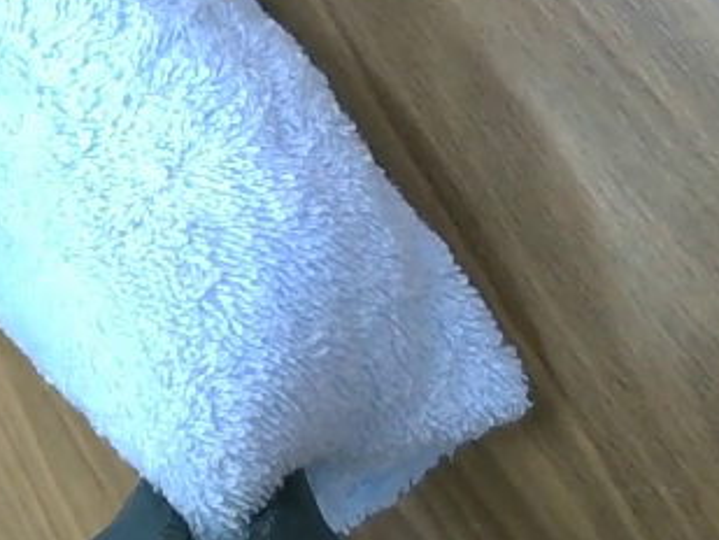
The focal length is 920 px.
Straight-line distance, the surface at (371,15) to the surface at (245,306): 7 cm.
The surface at (299,175) has a depth from the camera of 12 cm.
From the viewpoint of this photo, the surface at (217,380) is 11 cm away.
Going straight from the surface at (68,5) to the surface at (24,66) covers 1 cm.
Measured from the camera, the surface at (136,212) is 12 cm away.
Comparing the surface at (245,306) with the surface at (371,15), the nearer to the camera is the surface at (245,306).
From where the picture was taken, the surface at (24,66) is about 13 cm away.
